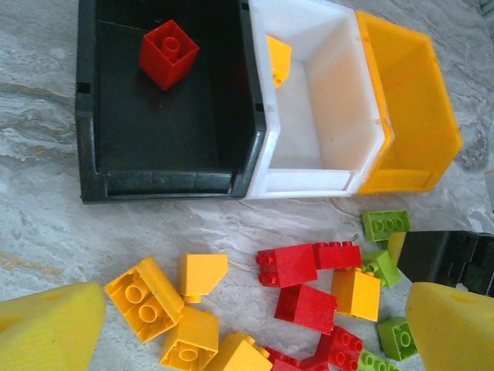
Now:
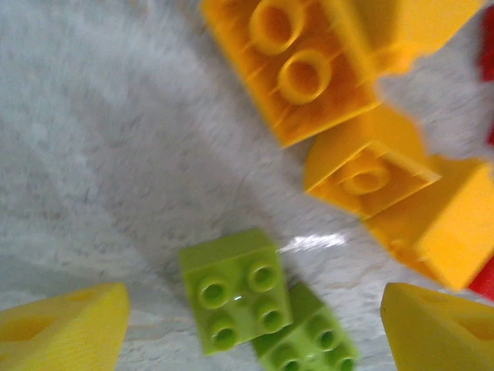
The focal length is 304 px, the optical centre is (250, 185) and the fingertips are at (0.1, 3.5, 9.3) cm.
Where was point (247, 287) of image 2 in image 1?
out of view
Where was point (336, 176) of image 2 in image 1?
[174, 353]
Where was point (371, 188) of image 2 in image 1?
[193, 358]
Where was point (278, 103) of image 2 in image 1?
[140, 322]
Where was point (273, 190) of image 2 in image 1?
[143, 364]
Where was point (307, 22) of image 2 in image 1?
[147, 291]
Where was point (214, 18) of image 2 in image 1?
[109, 291]
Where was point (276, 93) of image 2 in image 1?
[139, 318]
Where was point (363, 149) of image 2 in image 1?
[177, 341]
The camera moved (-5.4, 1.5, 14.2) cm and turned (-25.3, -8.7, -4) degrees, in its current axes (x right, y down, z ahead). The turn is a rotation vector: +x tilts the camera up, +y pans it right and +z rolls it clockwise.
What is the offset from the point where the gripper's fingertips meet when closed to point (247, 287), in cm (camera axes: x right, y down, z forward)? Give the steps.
In image 1: out of view, so can't triangulate
Depth: about 9.8 cm
Right of the camera = (x - centre x) * depth / focal length = (247 - 250) * 9.8 / 304 = -0.1 cm
Down from the camera = (y - centre y) * depth / focal length = (287 - 185) * 9.8 / 304 = 3.3 cm
Offset = (right, down, depth) - fingertips = (-0.1, 3.3, 9.8) - (0.1, 3.5, 9.3) = (-0.2, -0.2, 0.5) cm
Between the fingers? maybe
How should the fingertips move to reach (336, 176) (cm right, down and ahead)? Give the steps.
In image 1: (174, 353)
Lens distortion: small
With the camera's turn undone = (174, 353) rotated by (25.3, 8.7, 4) degrees = (223, 199)
Shift in x = 223 - 336 = -113 px
Pixels from centre = 223 - 250 = -27 px
Depth = (focal length * move right - pixels from centre * move ahead) / shift = (304 * (-5.4) - (-27) * 14.2) / (-113) = (-1641.6 - (-383.4)) / (-113) = -1258.2 / (-113) = 11.1 cm
Right of the camera = (x - centre x) * depth / focal length = (336 - 250) * 11.1 / 304 = 3.1 cm
Down from the camera = (y - centre y) * depth / focal length = (176 - 185) * 11.1 / 304 = -0.3 cm
Offset = (right, down, depth) - fingertips = (3.1, -0.3, 11.1) - (0.1, 3.5, 9.3) = (3.0, -3.8, 1.8) cm
Between the fingers? no
